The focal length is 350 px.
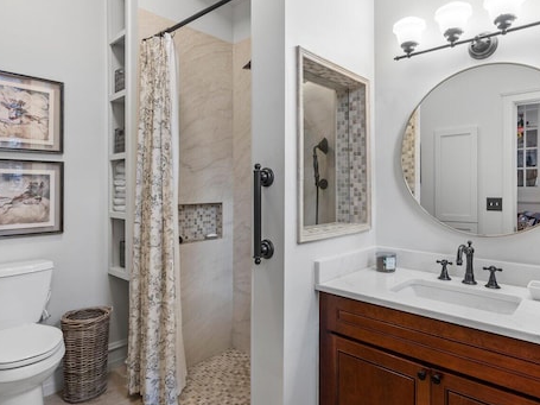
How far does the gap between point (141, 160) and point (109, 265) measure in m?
0.86

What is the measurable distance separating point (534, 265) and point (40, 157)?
2.73 meters

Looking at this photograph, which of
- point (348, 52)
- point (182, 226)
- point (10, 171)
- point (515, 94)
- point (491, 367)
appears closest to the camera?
point (491, 367)

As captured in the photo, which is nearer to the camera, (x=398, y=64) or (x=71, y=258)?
(x=398, y=64)

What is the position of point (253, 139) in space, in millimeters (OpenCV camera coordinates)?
(-70, -294, 1628)

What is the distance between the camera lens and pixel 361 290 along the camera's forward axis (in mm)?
1476

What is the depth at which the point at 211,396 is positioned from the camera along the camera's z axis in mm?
2217

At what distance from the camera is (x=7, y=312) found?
6.62 feet

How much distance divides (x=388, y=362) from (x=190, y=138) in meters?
1.93

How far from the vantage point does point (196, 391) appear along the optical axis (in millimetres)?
2280

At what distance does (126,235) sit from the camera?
2362mm

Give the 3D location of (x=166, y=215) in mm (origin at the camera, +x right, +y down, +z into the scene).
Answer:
(-584, 72, 2096)

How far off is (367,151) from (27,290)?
2.02m

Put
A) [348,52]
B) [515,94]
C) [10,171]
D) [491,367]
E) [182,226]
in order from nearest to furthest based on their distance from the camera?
[491,367] < [515,94] < [348,52] < [10,171] < [182,226]

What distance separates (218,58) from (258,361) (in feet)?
7.09

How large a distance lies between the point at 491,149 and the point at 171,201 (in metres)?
1.73

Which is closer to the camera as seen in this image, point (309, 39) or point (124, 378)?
point (309, 39)

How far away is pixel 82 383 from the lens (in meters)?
2.19

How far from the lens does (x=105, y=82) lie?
2.54 meters

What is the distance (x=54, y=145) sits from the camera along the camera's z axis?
7.58 feet

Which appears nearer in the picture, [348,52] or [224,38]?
[348,52]

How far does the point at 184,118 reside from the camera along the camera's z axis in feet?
8.25

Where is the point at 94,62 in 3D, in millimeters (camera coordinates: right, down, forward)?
(-1176, -956, 2489)
